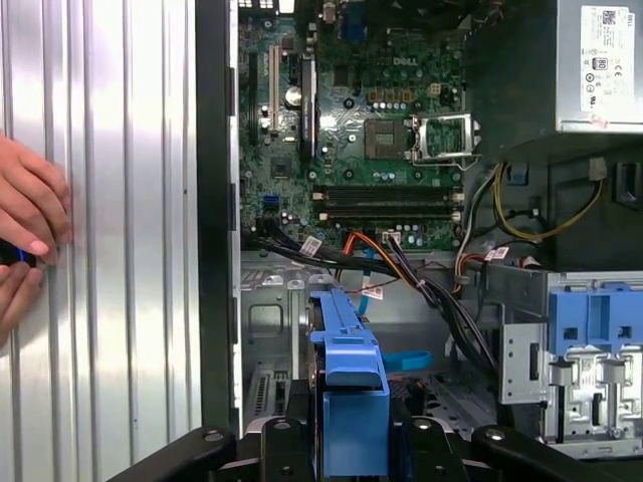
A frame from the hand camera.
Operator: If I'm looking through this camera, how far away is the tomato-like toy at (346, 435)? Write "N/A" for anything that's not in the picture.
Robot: N/A
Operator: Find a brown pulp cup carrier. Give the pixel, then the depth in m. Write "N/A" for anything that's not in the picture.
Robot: N/A
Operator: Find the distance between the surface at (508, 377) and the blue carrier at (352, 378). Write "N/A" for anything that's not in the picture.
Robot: Approximately 0.222 m.
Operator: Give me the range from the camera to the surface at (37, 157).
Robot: Approximately 0.396 m.
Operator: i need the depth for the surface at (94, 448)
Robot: Approximately 0.428 m.
